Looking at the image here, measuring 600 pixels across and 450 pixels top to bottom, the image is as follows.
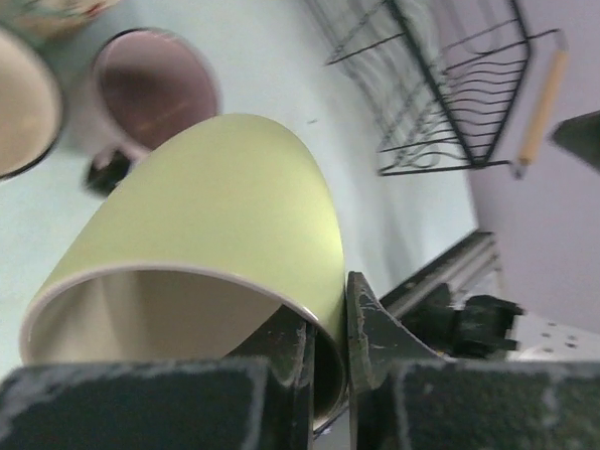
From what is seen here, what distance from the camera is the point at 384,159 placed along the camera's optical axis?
616mm

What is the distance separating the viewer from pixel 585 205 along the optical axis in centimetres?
69.9

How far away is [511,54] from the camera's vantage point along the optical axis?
68.0 cm

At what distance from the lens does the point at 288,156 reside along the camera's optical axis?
0.448 feet

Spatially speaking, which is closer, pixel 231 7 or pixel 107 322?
pixel 107 322

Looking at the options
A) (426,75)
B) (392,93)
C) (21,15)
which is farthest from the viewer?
(392,93)

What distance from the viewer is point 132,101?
0.377m

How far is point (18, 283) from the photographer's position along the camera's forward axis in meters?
0.323

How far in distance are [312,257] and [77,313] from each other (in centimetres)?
6.8

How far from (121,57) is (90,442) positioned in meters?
0.348

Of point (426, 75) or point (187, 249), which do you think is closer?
point (187, 249)

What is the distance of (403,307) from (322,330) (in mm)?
558

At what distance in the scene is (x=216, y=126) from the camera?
0.460ft

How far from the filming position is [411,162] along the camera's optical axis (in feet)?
2.160

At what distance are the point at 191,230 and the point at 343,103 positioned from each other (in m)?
0.506

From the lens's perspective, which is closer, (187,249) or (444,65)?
(187,249)

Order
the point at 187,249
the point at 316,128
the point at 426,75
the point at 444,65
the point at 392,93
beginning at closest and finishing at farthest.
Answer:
the point at 187,249 < the point at 426,75 < the point at 316,128 < the point at 392,93 < the point at 444,65

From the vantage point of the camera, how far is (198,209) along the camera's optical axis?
0.103 metres

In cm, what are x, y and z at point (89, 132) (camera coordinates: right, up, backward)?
(-14.6, 6.5, -31.7)

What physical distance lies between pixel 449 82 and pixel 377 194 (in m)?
0.328

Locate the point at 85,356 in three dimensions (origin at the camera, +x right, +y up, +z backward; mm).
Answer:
(-60, -37, -127)

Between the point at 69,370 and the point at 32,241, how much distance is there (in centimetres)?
34.1

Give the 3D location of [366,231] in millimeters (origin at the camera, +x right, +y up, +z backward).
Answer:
(92, -8, -583)
